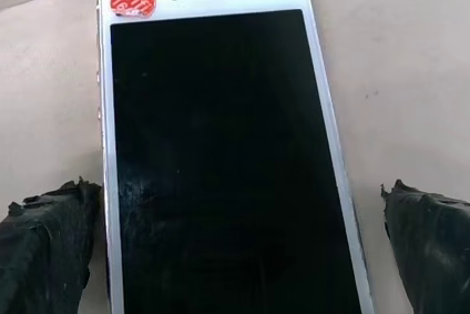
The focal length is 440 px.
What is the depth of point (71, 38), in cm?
12.0
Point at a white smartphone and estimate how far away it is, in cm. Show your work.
Position in the image: (224, 201)
Endpoints: (106, 208), (350, 196)
Size in pixels = √((350 − 106)² + (208 − 196)²) = 244 px
True size ≈ 5.6 cm
Depth = focal length × true size ÷ size in pixels = 440 × 5.6 ÷ 244 = 10.1 cm
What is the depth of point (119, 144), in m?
0.103
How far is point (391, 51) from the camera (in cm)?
12.1
